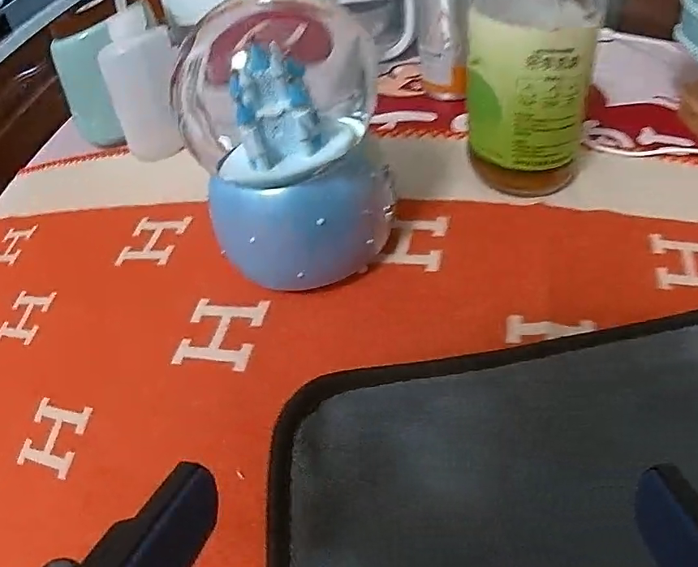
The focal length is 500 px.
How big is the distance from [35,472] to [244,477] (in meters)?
0.137

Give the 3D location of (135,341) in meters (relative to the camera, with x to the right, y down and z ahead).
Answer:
(-0.127, 0.032, 0.276)

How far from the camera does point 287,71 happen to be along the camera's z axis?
211 millimetres

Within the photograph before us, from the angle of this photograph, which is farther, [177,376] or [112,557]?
[177,376]

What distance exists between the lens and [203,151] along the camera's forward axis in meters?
0.226

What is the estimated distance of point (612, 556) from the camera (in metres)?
0.152

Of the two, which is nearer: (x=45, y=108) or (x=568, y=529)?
(x=568, y=529)

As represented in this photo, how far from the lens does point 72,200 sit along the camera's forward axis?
1.286 ft

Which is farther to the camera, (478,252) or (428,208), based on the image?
(428,208)

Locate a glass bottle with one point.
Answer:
[533, 45]

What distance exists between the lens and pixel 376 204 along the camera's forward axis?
0.250m

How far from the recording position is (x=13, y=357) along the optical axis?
28.9 centimetres

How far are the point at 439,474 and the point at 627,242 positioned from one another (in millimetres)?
181

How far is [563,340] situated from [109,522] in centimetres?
24.0

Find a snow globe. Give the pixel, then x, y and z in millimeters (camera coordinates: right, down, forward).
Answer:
[293, 159], at (-27, -58, 230)

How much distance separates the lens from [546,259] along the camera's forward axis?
26.4cm

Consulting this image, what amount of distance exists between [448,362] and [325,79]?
0.463 ft

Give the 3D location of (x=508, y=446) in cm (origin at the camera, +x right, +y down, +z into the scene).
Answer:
(6.5, 6.7, 19.1)

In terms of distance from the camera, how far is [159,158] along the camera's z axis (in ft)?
1.303
